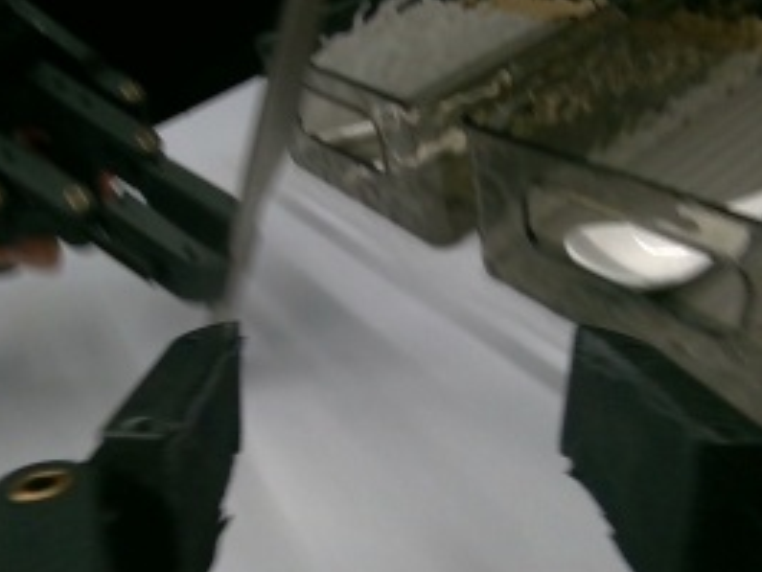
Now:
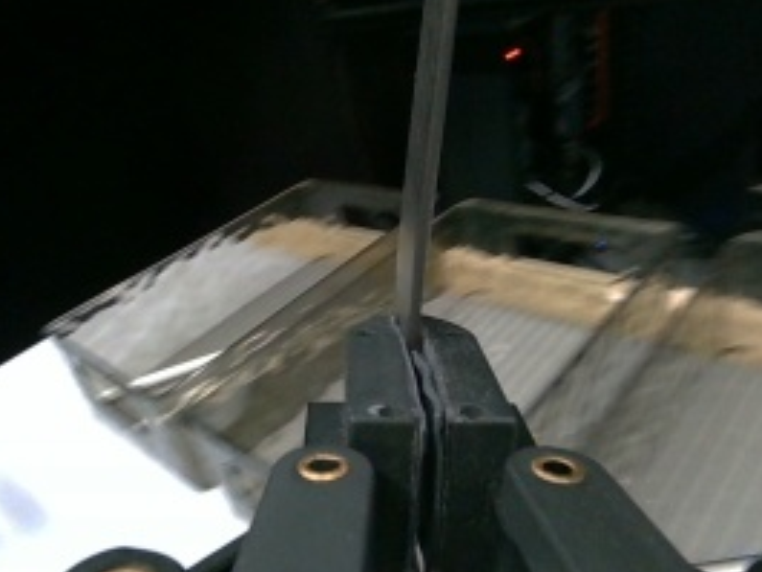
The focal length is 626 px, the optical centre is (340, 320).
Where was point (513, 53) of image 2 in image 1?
out of view
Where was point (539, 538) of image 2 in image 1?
on the gripper
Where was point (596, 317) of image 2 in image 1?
out of view
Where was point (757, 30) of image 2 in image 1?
out of view
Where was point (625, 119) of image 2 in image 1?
out of view
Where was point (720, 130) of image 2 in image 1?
out of view
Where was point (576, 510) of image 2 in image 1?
on the gripper
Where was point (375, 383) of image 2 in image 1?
on the gripper
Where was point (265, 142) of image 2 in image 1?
out of view
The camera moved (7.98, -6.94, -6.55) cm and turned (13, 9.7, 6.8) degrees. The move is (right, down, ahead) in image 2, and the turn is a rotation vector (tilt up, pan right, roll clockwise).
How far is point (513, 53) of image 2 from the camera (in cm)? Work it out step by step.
In image 1: out of view, so can't triangulate
Depth by eye ≈ 137.5 cm
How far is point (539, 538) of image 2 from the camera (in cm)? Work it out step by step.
In image 1: it moves with the camera, so can't triangulate
Depth by eye ≈ 6.3 cm
